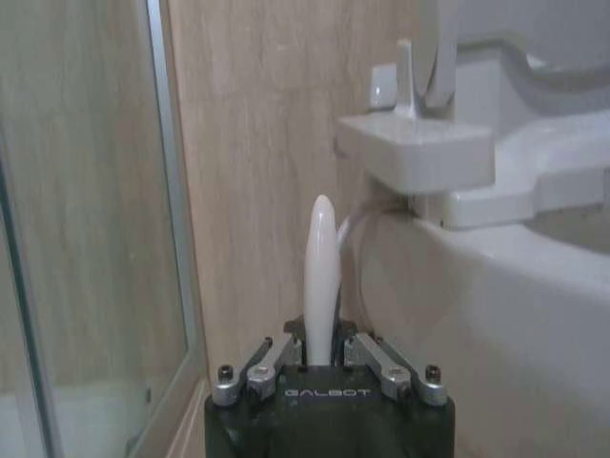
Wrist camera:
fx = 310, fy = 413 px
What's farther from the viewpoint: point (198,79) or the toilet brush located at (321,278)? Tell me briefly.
Point (198,79) is deeper.

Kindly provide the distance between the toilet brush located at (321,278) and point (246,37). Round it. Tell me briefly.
roughly 51 cm

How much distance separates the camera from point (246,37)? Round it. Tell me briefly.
58 cm from the camera.

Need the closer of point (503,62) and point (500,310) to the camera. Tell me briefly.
Point (500,310) is the nearer one.

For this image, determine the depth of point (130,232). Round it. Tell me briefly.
I'd estimate 55 cm.

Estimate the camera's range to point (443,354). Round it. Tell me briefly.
I'd estimate 33 cm.

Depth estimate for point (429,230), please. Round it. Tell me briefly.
Somewhere near 35 cm.

